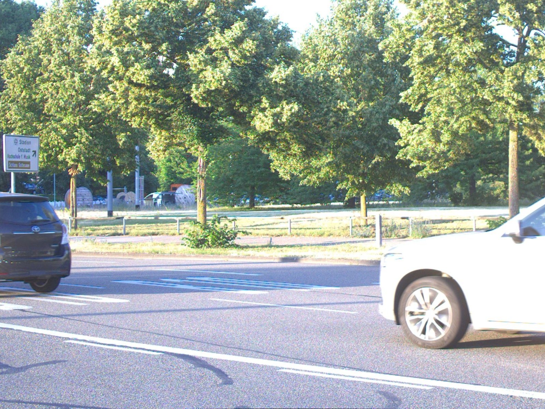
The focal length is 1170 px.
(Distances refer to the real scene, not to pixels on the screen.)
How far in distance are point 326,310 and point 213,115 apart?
18.4 m

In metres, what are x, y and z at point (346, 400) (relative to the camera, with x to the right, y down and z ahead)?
(0.56, 1.47, 8.79)

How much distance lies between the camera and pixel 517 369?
34.5 ft

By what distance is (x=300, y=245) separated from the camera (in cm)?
3430

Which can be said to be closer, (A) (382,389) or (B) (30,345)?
(A) (382,389)

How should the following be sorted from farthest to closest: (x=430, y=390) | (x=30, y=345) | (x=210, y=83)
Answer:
(x=210, y=83), (x=30, y=345), (x=430, y=390)

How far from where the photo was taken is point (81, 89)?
143ft

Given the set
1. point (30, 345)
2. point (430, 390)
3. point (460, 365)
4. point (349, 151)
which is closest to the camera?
point (430, 390)

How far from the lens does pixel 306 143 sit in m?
33.5

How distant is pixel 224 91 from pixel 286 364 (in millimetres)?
21835

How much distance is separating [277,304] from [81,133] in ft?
95.9

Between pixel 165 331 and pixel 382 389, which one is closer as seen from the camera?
pixel 382 389

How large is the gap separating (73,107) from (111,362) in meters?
34.0

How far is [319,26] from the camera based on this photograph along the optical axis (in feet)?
132

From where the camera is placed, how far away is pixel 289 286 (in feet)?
66.8

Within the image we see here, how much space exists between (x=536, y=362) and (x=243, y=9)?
24.7 m

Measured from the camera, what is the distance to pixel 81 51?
44925mm

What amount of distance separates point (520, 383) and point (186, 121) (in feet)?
83.0

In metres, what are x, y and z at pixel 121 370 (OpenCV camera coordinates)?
(-1.32, 1.44, 10.21)

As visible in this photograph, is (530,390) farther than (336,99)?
No

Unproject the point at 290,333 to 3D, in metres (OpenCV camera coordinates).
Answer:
(0.20, 1.43, 13.07)

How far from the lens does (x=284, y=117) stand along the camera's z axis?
3189 centimetres

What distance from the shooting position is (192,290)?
1927 cm
